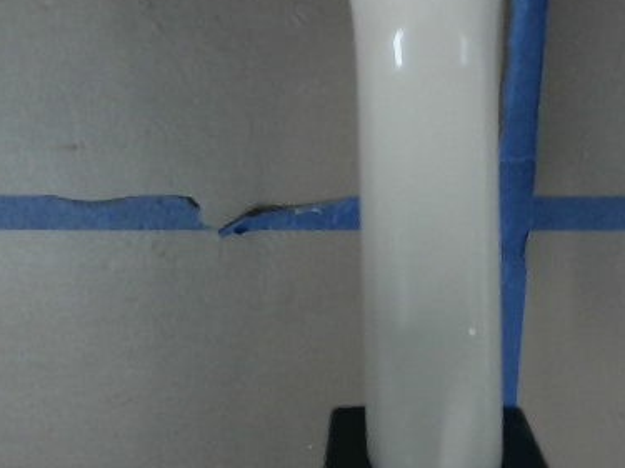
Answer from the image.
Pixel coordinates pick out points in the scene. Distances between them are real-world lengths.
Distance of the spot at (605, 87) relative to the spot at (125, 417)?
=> About 0.166 m.
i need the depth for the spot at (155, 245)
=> About 0.215 m.
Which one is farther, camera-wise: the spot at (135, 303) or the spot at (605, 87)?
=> The spot at (135, 303).
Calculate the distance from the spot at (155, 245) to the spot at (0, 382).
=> About 0.067 m.
